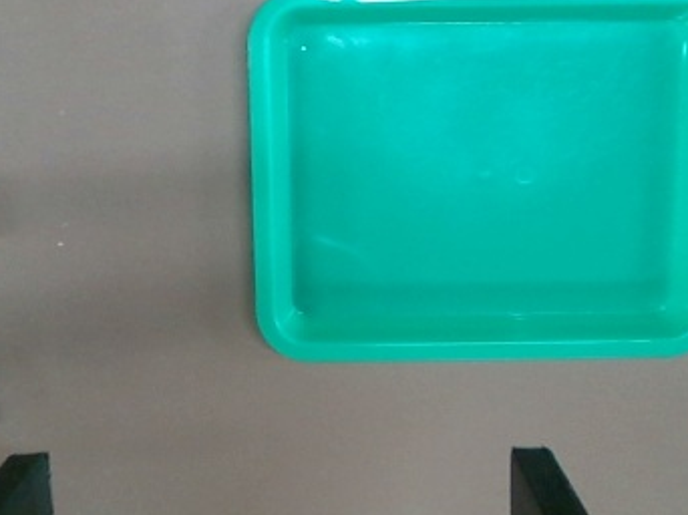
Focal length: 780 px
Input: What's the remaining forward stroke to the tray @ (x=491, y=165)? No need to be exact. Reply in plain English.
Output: Counting only the direction the gripper points, the tray is ahead of the jaw tips by 405 mm.
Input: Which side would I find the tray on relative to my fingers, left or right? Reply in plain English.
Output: In this image, the tray sits on the gripper's right.
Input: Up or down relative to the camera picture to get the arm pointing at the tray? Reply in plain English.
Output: Aiming the end effector at the tray requires, in the camera image, a move up.
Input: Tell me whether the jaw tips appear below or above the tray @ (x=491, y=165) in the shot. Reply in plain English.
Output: The jaw tips appear below the tray @ (x=491, y=165) in the shot.
